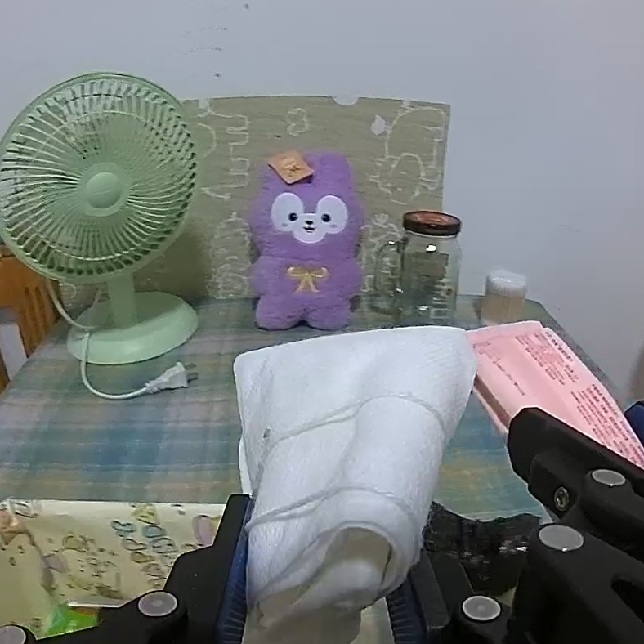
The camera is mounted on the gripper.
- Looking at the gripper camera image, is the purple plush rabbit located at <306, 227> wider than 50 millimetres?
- yep
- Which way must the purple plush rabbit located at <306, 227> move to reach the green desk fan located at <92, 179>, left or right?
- left
